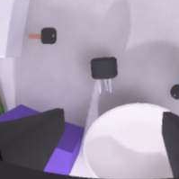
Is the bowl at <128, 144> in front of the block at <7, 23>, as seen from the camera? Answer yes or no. no
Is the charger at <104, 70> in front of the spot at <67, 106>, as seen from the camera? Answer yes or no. yes
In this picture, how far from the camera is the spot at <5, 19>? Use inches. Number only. 9.0
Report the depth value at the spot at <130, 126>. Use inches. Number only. 10.5
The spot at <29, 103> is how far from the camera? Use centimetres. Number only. 29.5
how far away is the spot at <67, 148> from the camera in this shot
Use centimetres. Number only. 22.2
